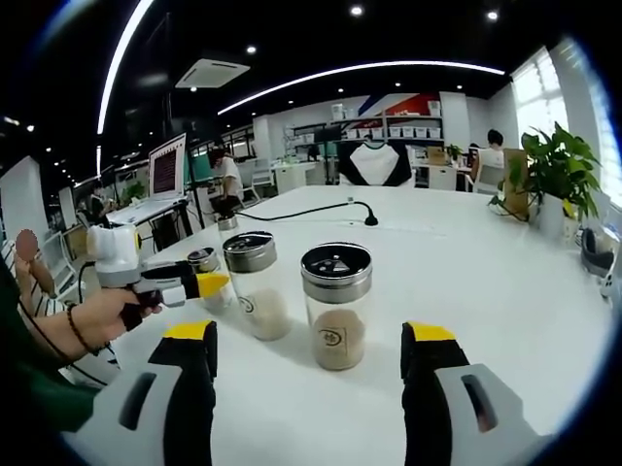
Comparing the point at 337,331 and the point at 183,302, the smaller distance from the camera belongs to the point at 337,331.
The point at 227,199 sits 84.3 inches from the camera.
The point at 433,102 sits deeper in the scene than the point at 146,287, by 124.7 inches.
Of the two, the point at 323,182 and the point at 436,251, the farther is the point at 323,182.
